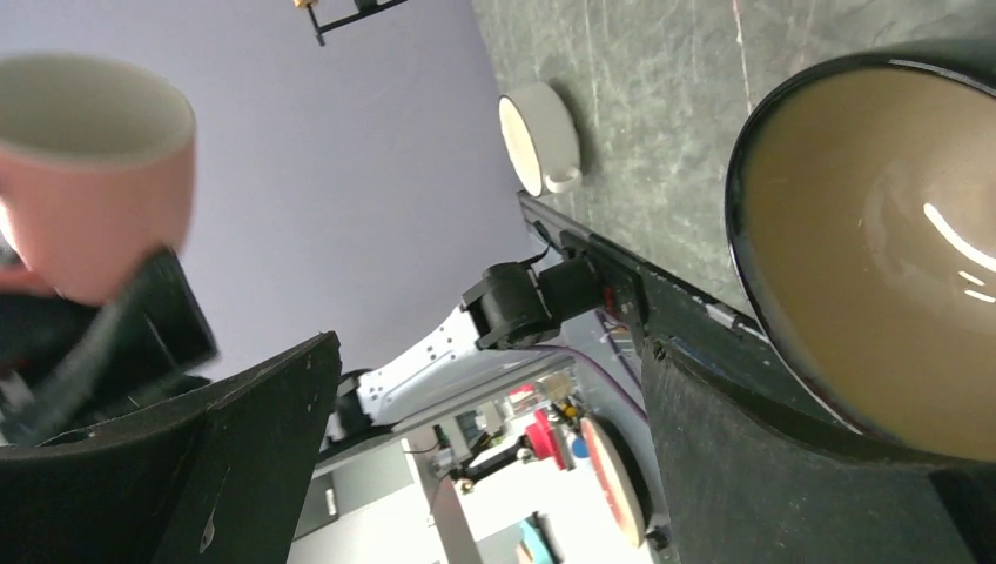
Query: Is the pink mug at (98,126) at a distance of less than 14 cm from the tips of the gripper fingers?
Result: no
